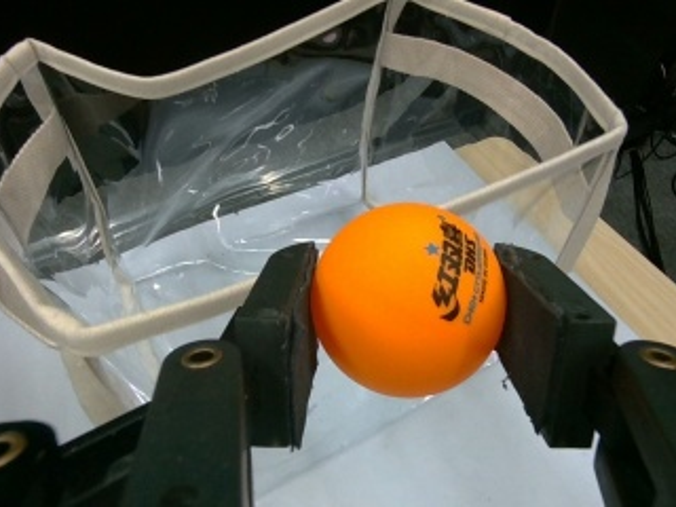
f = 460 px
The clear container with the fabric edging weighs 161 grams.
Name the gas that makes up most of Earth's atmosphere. Nitrogen
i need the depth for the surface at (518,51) Around 26.7 centimetres
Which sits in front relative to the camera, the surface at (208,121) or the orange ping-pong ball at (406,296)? The orange ping-pong ball at (406,296)
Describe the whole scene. A dark two-jawed gripper holds an orange ball with printed markings. Behind it is an open, see-through container with cream fabric edging, resting on a white surface. A light wooden surface and some dark cables are visible to the right.
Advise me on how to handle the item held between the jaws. Grip it gently and evenly from both sides so that it isn't dented and doesn't slip out.
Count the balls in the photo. One ball
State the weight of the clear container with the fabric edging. The clear container weighs 161 grams.
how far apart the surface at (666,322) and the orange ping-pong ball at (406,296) Around 43.7 centimetres
